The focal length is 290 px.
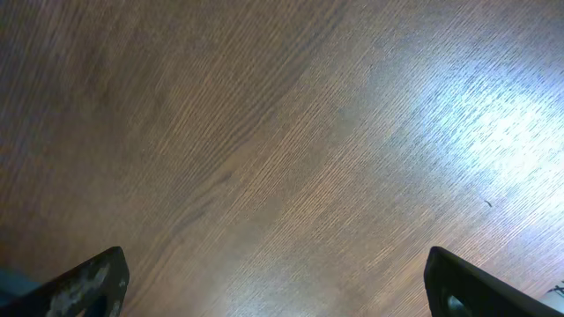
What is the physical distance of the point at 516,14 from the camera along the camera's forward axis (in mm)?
228

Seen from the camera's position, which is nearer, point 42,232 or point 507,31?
point 507,31

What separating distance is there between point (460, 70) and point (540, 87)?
7.5 centimetres

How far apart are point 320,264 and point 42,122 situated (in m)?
0.31

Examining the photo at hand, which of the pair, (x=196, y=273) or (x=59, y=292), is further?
(x=196, y=273)

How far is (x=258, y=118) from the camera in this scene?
0.26 meters

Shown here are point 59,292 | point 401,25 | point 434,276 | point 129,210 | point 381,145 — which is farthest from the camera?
point 129,210

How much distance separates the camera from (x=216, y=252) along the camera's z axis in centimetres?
31.1

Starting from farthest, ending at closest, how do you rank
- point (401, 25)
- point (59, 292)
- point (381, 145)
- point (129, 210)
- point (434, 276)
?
point (129, 210) → point (381, 145) → point (401, 25) → point (434, 276) → point (59, 292)

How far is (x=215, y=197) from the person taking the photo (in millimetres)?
288

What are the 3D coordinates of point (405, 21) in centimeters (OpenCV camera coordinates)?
(10.3, -11.0, 23.0)

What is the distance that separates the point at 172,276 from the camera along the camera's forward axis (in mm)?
324

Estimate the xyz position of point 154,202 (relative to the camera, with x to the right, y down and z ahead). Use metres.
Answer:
(-0.127, 0.046, 0.291)

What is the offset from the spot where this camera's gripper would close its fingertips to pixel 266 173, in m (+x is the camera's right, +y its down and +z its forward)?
(-0.012, -0.020, 0.183)

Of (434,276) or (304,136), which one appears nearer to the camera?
(434,276)

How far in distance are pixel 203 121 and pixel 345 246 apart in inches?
7.74

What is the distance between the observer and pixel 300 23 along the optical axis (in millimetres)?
231

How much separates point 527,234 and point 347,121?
9.33 inches

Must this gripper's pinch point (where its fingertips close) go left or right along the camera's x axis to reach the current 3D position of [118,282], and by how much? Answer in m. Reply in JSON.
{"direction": "left", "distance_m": 0.046}

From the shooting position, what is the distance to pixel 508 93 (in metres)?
0.25

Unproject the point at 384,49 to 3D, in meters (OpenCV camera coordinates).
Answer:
(0.088, -0.090, 0.238)

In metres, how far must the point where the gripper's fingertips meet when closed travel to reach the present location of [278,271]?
0.24

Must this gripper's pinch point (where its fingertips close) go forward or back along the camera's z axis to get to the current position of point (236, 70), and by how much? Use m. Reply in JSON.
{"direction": "forward", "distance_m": 0.150}

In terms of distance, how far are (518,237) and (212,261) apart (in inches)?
13.04

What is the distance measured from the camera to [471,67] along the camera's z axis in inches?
9.54

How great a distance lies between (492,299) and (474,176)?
0.26 meters

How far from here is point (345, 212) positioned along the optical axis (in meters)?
0.29
